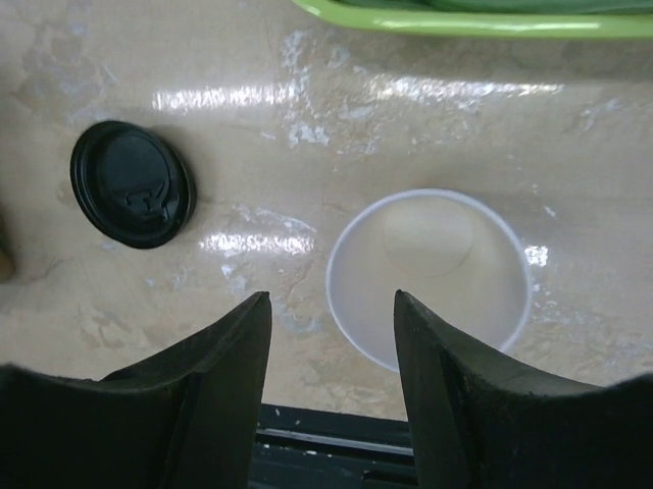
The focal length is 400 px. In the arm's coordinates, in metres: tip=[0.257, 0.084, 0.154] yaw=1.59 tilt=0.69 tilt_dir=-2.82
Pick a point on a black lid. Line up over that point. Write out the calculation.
Black lid: at (133, 183)
Going straight down, the gripper lands at: (382, 232)
Error right in the image ≈ -0.191 m
Error up in the image ≈ 0.034 m
Image right, in the arm's axes = (cos(yaw), sin(yaw)) = (cos(1.59), sin(1.59)) = (-0.019, 1.000)
Image up, in the arm's axes = (-sin(yaw), cos(yaw)) = (-1.000, -0.019)
Move = error right · image right + error up · image up = -0.191 · (-0.019, 1.000) + 0.034 · (-1.000, -0.019) = (-0.030, -0.192) m
New position = tip + move = (0.257, 0.084) + (-0.030, -0.192) = (0.227, -0.108) m
Length of the move = √((-0.030)² + (-0.192)²) = 0.194 m
Already lined up (within 0.02 m)? 0.194 ≥ 0.02, so no
